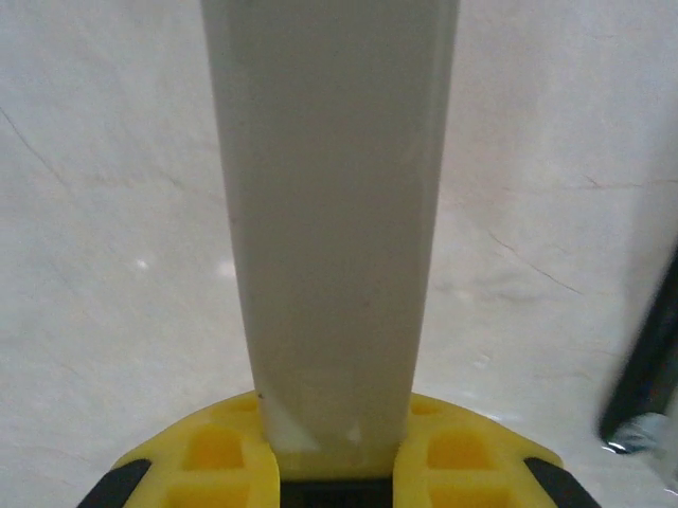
which is deeper pixel (144, 413) or the cream-white stapler at (331, 212)
1) pixel (144, 413)
2) the cream-white stapler at (331, 212)
Answer: 1
Distance of the cream-white stapler at (331, 212) relative to pixel (548, 461)?
1) 1.0 inches
2) 0.5 inches
3) 2.0 inches
Answer: 3
In this picture, how far from the camera is pixel (228, 257)?
1) 6.5 inches
2) 29.3 inches
3) 3.1 inches
4) 13.8 inches
Answer: 1
What distance is there between pixel (228, 257) and pixel (293, 417)?
1) 30.1 inches
2) 8.3 inches
3) 4.3 inches
4) 15.8 inches
Answer: 3
Who is nearer to the camera, pixel (452, 192) or pixel (293, 417)?
1) pixel (452, 192)
2) pixel (293, 417)
Answer: 2
Work out how far pixel (655, 139) is from the camera's viewpoint.
1) 6.1 inches
2) 8.6 inches
Answer: 1
How far does pixel (72, 309) lie from the point of view of this shot?
1) 13.0 inches
2) 6.7 inches
Answer: 2
I want to know how far pixel (452, 192) is from pixel (72, 309).
1) 6.4 inches
2) 3.3 inches
3) 12.1 inches
Answer: 1
